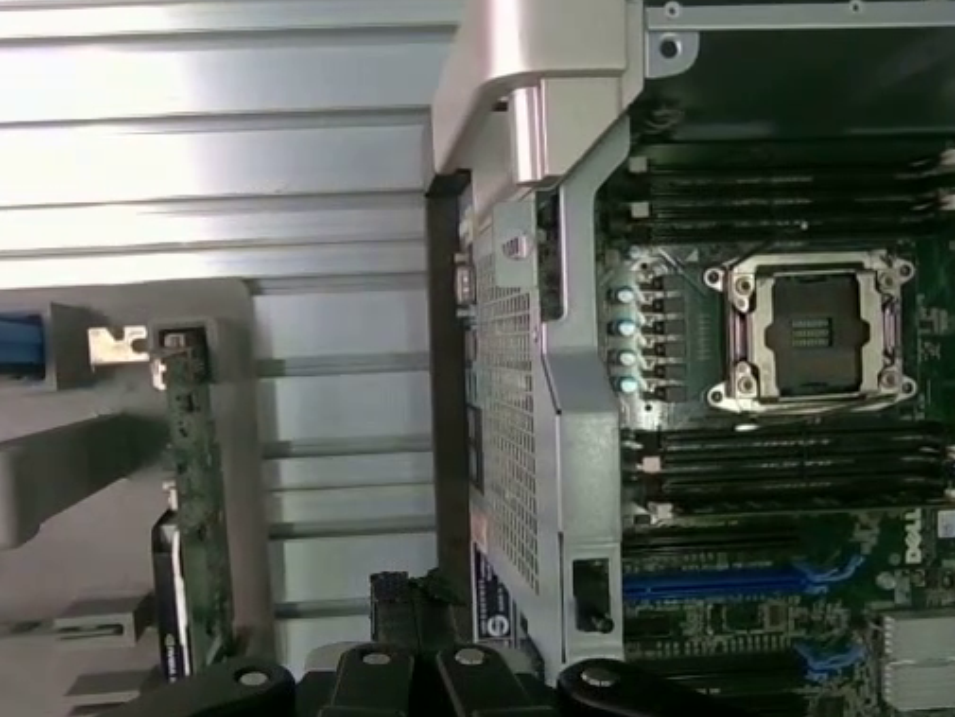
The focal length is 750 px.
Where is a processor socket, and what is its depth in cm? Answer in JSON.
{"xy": [814, 318], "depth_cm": 34.8}
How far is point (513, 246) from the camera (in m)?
0.210
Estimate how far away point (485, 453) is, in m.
0.307
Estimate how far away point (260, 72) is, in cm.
35.7
